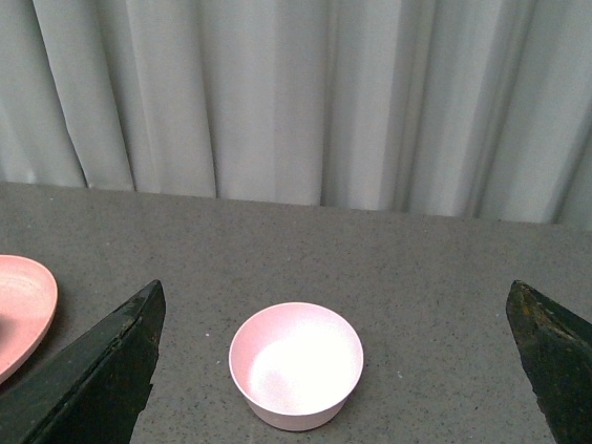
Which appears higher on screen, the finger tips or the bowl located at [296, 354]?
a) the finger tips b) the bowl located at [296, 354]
a
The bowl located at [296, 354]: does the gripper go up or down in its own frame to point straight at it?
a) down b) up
a
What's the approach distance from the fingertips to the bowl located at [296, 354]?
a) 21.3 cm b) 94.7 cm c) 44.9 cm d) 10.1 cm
a
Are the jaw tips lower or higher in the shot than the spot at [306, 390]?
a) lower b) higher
b
